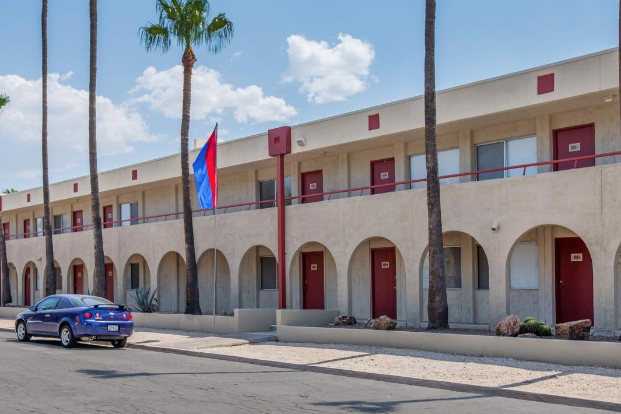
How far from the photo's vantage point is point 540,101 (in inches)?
696

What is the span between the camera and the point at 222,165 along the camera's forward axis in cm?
2710

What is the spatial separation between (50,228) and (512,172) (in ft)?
72.4

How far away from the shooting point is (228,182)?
2934cm

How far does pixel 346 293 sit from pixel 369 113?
555 centimetres

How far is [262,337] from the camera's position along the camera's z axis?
2003 centimetres

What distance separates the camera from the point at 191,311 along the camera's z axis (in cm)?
2408

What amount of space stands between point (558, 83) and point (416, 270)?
6.21 metres

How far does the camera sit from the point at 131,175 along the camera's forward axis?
3206 centimetres

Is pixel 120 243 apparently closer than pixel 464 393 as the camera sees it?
No

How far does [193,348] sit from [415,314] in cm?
622

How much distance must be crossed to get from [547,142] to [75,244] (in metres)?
24.2

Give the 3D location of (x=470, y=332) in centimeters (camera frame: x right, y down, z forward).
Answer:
(383, 300, 1680)

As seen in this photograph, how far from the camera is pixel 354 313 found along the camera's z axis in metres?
23.6

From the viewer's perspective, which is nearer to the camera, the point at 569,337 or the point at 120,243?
the point at 569,337

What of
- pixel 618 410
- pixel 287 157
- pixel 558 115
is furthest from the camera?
pixel 287 157

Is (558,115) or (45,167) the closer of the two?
(558,115)

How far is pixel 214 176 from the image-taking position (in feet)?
73.1

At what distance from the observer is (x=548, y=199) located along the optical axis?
16946mm

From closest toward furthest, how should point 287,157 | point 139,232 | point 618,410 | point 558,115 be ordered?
point 618,410
point 558,115
point 287,157
point 139,232

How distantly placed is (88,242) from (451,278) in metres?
19.4

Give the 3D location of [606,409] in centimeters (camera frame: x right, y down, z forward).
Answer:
(405, 278, 959)

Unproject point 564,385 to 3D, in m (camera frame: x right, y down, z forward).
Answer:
(4.09, 2.87, 11.26)
